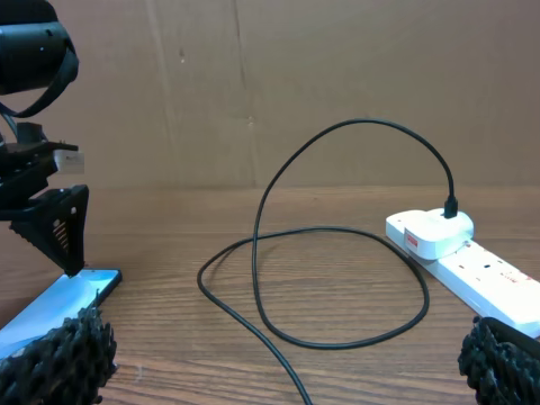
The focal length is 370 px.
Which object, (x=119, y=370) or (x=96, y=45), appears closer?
(x=119, y=370)

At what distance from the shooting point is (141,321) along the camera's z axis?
14.97 inches

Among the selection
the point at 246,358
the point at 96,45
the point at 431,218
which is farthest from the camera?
the point at 96,45

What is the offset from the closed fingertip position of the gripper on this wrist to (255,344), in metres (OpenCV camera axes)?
(-0.019, 0.094, 0.238)

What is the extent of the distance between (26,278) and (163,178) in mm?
281

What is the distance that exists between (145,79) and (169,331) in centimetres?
43.9

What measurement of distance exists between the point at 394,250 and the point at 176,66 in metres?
0.45

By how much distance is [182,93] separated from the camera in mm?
623

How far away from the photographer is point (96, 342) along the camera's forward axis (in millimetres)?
90

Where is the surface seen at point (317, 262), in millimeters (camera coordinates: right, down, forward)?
(58, 72, 436)

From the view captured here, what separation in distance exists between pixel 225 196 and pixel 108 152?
24.5 cm

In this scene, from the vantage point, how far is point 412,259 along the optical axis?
0.41 metres

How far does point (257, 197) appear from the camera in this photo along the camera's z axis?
0.62m

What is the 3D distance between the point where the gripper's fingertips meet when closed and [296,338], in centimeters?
25.7

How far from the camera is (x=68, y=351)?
7.9 cm

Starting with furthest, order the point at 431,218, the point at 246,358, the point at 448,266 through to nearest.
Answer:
the point at 431,218 > the point at 448,266 > the point at 246,358

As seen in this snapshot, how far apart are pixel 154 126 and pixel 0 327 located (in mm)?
379

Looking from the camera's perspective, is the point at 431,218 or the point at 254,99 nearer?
the point at 431,218

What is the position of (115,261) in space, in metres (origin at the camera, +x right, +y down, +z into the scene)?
(-0.199, 0.077, 0.489)

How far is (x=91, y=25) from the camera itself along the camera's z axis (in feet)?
2.00

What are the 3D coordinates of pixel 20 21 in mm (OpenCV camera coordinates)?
(-191, -139, 294)

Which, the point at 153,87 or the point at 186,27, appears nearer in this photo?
the point at 186,27

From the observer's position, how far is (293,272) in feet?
1.39

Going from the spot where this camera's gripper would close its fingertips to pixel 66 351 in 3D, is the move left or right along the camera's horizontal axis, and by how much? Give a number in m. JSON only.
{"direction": "left", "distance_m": 0.049}

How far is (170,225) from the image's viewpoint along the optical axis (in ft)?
1.85

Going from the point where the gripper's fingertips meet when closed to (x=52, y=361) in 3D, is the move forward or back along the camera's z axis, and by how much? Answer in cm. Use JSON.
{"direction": "back", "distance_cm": 2.0}

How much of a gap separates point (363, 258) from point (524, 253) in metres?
0.18
